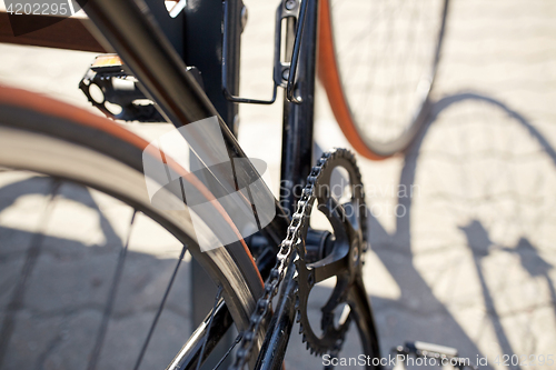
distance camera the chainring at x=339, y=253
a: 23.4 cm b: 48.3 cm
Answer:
b
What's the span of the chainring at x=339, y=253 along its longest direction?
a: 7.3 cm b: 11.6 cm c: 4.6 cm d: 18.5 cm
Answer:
d
